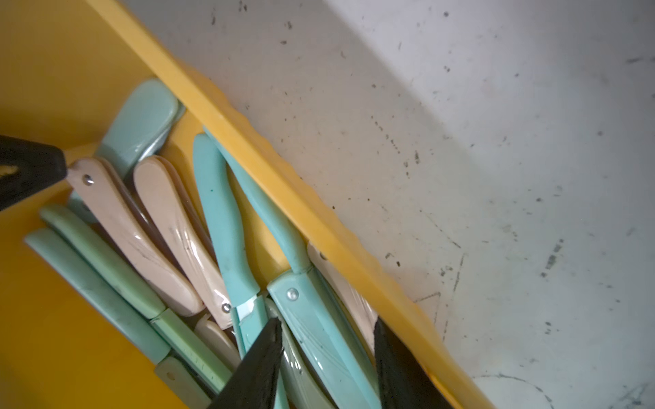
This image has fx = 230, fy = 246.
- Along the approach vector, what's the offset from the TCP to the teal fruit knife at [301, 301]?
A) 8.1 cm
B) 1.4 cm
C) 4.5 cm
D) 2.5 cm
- D) 2.5 cm
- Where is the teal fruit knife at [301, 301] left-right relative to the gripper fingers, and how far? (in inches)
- 0.5 in to the left
